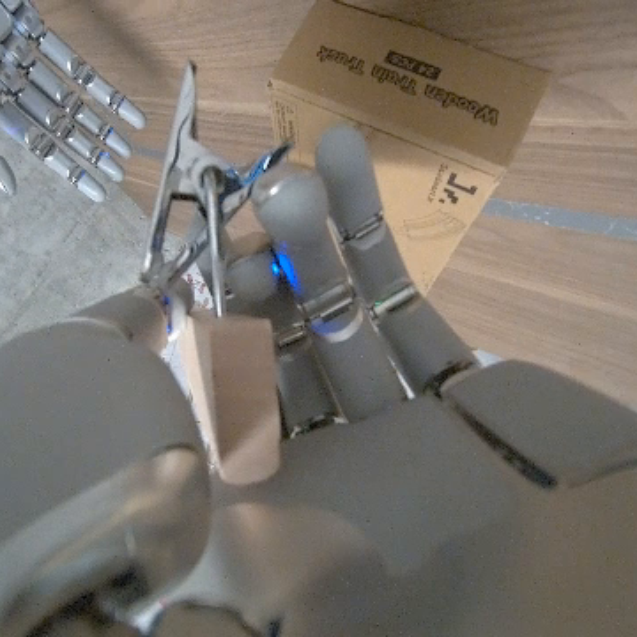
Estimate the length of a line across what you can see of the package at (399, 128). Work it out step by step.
True size ≈ 14.0 cm
Edges: (282, 56), (494, 187)
Apparent size = √((494 − 282)² + (187 − 56)²) = 249 px
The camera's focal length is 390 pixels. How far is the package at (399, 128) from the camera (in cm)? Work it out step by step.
Depth = focal length × true size ÷ apparent size = 390 × 14.0 ÷ 249 = 21.9 cm
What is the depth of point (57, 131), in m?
0.334
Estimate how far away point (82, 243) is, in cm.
83.1
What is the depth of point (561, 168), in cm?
25.4
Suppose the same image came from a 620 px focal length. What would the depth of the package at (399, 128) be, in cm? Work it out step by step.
Depth = focal length × true size ÷ apparent size = 620 × 14.0 ÷ 249 = 34.9 cm
